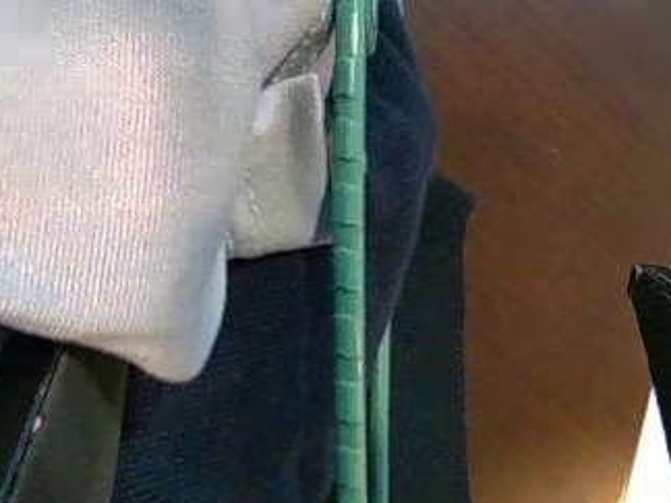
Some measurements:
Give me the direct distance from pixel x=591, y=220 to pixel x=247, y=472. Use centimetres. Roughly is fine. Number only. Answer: 17
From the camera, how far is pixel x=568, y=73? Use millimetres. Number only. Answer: 263
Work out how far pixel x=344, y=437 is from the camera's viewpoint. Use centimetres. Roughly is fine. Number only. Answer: 13
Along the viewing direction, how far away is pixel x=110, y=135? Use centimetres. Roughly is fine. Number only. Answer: 8
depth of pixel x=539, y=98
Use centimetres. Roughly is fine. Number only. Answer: 25
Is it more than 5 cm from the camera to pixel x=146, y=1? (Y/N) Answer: Y
